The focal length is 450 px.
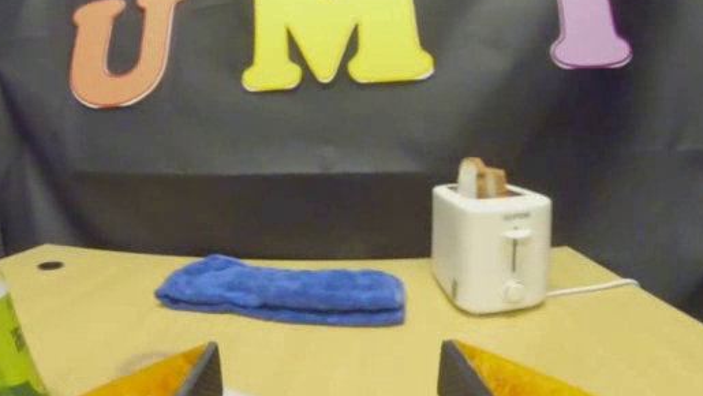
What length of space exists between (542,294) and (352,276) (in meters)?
0.262

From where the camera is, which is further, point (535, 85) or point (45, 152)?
point (45, 152)

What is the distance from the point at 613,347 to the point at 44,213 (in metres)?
1.141

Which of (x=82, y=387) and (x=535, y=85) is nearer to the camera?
(x=82, y=387)

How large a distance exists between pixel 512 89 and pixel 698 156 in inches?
14.99

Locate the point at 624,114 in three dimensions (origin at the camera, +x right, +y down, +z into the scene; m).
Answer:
(0.468, -0.149, 0.630)

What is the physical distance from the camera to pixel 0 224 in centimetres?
85.6

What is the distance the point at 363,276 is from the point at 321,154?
0.260m

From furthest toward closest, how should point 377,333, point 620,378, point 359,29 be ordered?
point 359,29
point 377,333
point 620,378

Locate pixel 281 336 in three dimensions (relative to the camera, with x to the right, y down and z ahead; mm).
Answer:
(-79, 186, 486)

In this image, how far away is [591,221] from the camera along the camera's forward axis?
69.6 centimetres

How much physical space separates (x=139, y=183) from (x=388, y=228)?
50.0 cm

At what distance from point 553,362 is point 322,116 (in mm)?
567

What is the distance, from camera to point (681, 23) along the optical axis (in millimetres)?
559

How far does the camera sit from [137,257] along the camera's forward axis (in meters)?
0.788

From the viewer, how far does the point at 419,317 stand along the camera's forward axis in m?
0.528

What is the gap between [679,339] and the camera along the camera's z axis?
34.8cm

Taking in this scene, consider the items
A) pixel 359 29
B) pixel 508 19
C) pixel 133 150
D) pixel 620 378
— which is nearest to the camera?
pixel 620 378

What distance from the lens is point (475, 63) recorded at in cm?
68.1

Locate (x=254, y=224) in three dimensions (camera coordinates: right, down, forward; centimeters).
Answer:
(-17.6, 5.7, 78.4)

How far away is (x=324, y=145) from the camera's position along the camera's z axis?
0.749 m

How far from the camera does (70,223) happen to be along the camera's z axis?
878 millimetres

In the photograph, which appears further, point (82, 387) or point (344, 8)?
point (344, 8)
